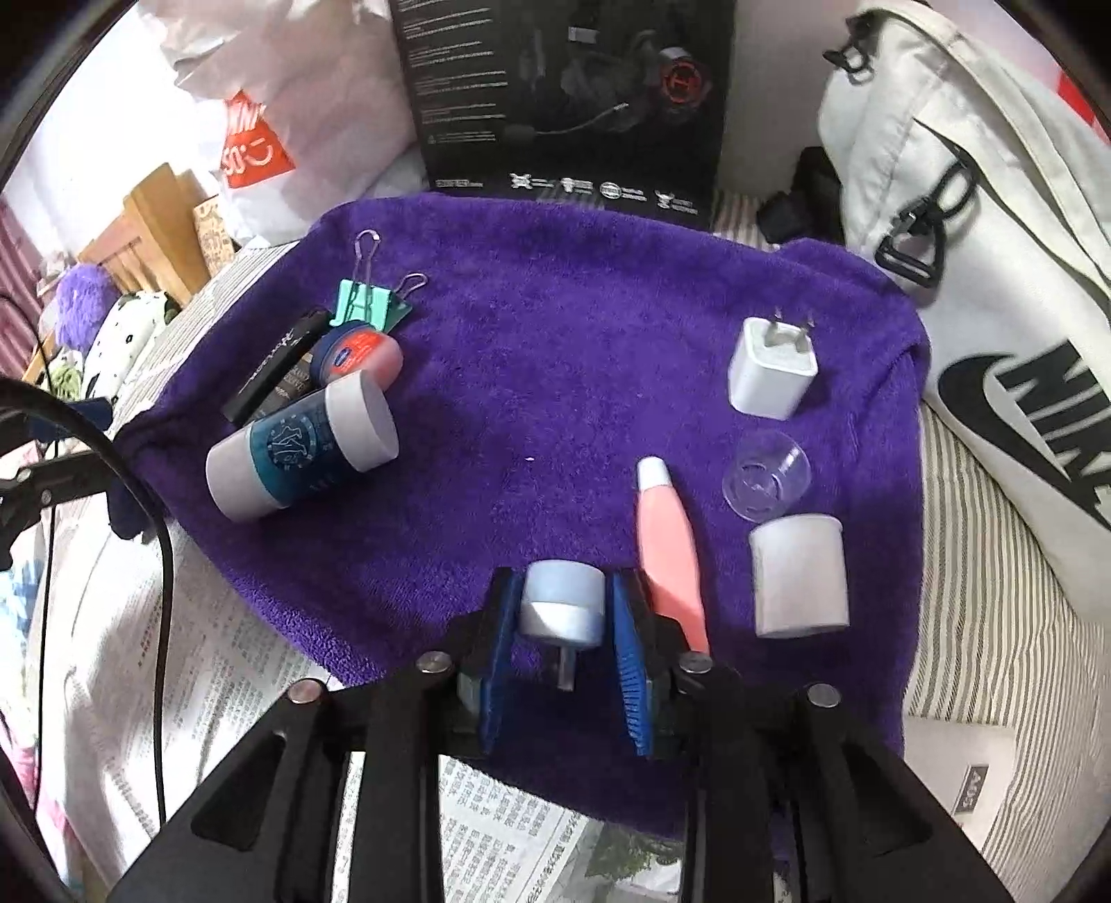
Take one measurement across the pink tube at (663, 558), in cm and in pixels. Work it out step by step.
Physical size ≈ 1.7 cm
Endpoints: (639, 563), (696, 552)
Size in the image = sqrt((696 - 639)^2 + (563 - 552)^2) = 58 px
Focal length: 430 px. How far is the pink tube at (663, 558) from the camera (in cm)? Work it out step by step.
Distance from the camera = focal length * physical size / size in the image = 430 * 1.7 / 58 = 12.6 cm
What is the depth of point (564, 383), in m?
0.167
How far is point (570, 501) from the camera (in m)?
0.143
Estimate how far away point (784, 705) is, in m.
0.067
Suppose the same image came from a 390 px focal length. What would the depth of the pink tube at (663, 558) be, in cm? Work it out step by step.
Distance from the camera = focal length * physical size / size in the image = 390 * 1.7 / 58 = 11.4 cm
